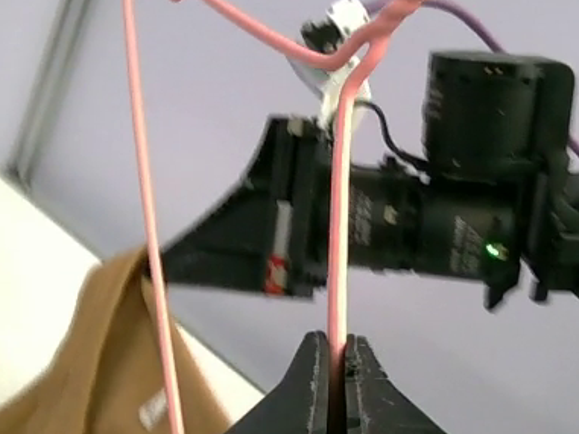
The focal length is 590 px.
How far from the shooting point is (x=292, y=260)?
12.30 inches

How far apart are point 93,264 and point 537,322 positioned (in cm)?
58.2

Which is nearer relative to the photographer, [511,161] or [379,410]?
[379,410]

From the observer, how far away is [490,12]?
0.656 metres

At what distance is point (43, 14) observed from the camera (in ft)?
2.918

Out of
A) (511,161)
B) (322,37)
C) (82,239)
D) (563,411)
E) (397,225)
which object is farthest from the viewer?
(82,239)

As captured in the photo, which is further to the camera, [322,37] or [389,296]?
[389,296]

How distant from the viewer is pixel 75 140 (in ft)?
3.137

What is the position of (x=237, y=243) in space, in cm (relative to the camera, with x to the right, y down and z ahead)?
(-2.9, 1.6, 34.1)

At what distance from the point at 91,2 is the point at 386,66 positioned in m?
0.457

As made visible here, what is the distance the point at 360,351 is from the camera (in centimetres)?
13.2

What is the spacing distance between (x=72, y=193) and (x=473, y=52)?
0.802m

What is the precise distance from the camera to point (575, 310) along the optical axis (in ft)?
2.075

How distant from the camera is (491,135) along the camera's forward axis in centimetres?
28.1

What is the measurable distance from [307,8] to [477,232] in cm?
53.0

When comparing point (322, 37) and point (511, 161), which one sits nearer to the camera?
point (511, 161)

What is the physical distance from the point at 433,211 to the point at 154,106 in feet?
2.130

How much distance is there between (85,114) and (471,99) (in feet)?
2.533

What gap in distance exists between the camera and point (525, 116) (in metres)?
0.281

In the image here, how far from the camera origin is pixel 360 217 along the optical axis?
313 millimetres

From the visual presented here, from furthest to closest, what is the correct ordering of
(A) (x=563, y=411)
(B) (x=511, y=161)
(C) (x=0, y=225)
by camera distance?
(C) (x=0, y=225) > (A) (x=563, y=411) > (B) (x=511, y=161)

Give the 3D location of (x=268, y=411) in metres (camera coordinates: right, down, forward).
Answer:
(-0.004, 0.032, 0.096)

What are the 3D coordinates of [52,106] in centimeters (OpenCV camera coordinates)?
(-35.7, -16.4, 96.2)
